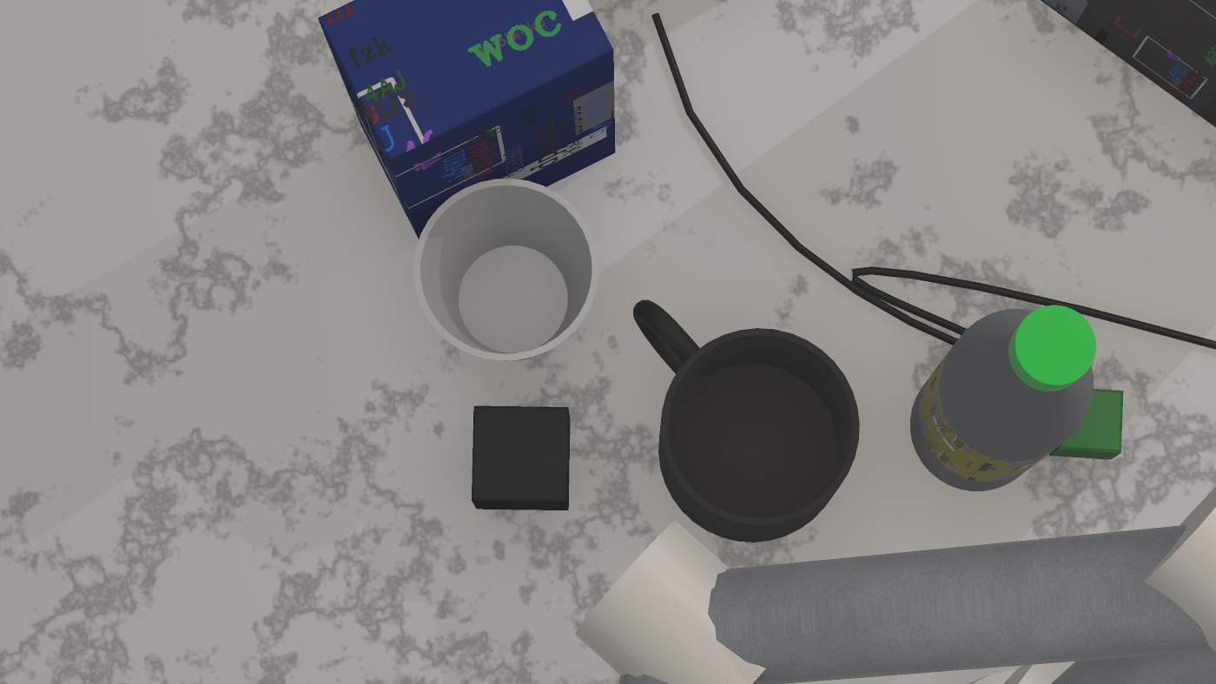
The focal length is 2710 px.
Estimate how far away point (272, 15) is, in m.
1.26
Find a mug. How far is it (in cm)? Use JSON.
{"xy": [750, 428], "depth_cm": 122.8}
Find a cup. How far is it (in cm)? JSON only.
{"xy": [505, 269], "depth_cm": 124.0}
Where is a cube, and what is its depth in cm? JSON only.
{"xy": [520, 457], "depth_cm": 118.8}
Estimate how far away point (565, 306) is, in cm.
123.7
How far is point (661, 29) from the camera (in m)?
1.26
